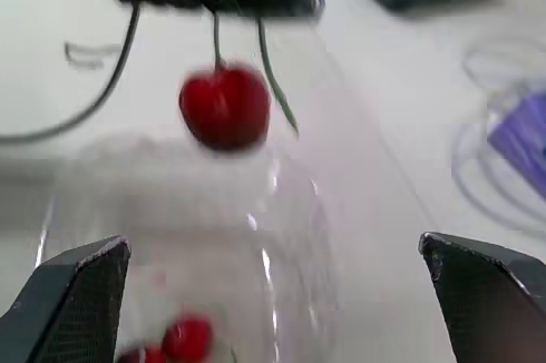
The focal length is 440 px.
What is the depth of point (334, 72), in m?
0.452
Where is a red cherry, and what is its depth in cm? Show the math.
Location: (188, 335)
Endpoints: (163, 340), (212, 340)
Size in pixels = 212 - 163 = 49 px
Real size ≈ 3.0 cm
Distance from the camera = focal length · real size / size in pixels = 440 · 3.0 / 49 = 26.9 cm
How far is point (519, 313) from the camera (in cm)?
6.7
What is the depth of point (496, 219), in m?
0.377
